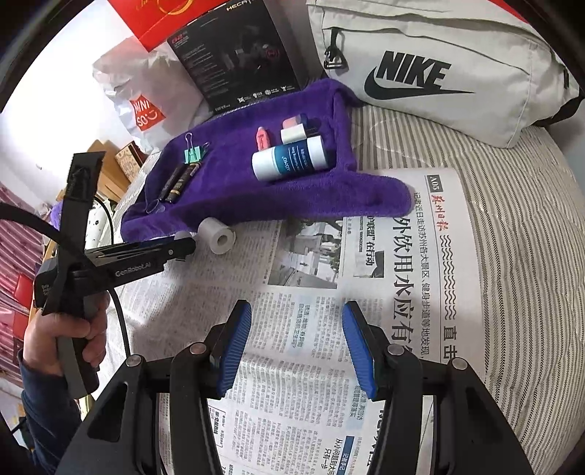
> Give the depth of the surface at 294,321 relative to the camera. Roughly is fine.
about 0.17 m
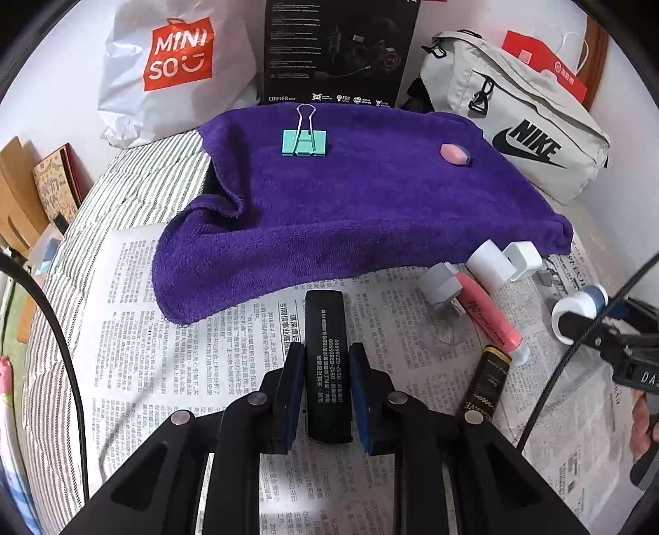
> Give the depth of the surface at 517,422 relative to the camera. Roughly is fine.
about 0.11 m
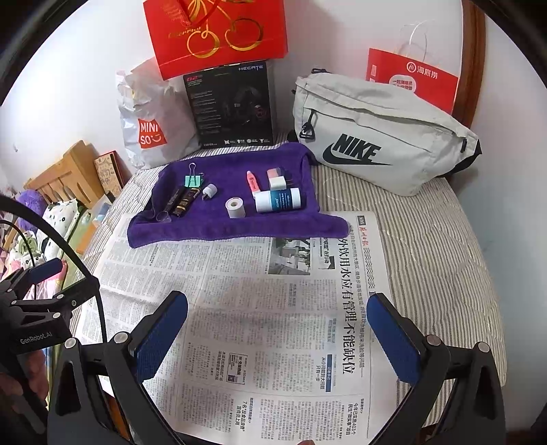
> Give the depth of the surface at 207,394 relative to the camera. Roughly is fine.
about 0.19 m
